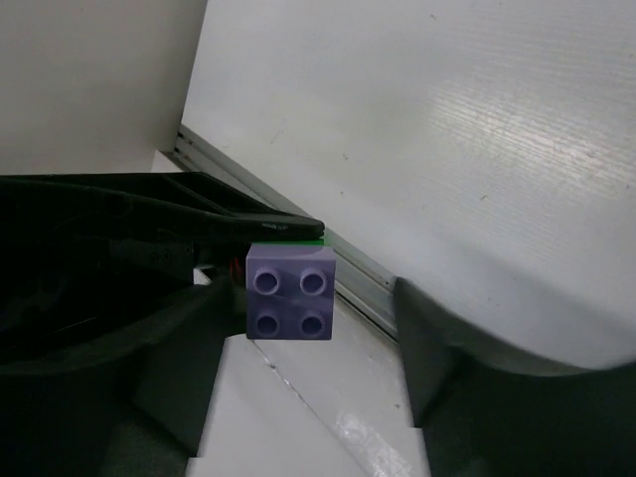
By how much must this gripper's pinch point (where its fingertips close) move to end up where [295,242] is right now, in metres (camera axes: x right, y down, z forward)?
(-0.007, -0.016, 0.012)

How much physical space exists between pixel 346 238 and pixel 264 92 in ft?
0.798

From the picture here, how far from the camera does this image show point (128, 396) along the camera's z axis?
0.072 m

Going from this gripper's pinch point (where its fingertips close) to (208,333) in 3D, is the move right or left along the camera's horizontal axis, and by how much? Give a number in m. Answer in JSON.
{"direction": "left", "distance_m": 0.031}

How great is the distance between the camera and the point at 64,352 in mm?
76

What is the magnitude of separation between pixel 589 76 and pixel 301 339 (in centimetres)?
28.7

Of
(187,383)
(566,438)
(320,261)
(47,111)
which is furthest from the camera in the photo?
(47,111)

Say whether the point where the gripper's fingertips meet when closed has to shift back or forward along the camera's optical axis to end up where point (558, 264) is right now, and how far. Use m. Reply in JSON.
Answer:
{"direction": "forward", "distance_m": 0.148}

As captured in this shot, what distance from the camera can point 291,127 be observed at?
1.632ft

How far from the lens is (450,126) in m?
0.353

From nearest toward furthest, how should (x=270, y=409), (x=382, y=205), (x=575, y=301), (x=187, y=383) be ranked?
(x=187, y=383) < (x=575, y=301) < (x=382, y=205) < (x=270, y=409)

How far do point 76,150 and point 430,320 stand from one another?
73.9cm

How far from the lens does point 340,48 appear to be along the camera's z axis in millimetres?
440

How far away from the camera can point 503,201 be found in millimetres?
324

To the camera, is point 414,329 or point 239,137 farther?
point 239,137

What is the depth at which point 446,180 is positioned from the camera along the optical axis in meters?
0.358

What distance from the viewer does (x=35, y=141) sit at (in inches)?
24.20

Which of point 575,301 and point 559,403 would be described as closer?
point 559,403

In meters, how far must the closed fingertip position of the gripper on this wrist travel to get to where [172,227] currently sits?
0.058

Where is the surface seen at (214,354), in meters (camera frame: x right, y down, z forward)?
(-0.036, 0.038, 0.126)

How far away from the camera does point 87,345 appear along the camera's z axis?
8.3 cm

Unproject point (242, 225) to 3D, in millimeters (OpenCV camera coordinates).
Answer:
(-34, -4, 158)

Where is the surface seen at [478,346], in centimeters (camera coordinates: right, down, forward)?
(3.2, 2.3, 8.2)

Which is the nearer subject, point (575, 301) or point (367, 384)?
point (575, 301)

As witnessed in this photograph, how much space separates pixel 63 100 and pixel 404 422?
679mm

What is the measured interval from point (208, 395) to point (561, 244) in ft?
0.922

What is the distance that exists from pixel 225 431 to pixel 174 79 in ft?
2.016
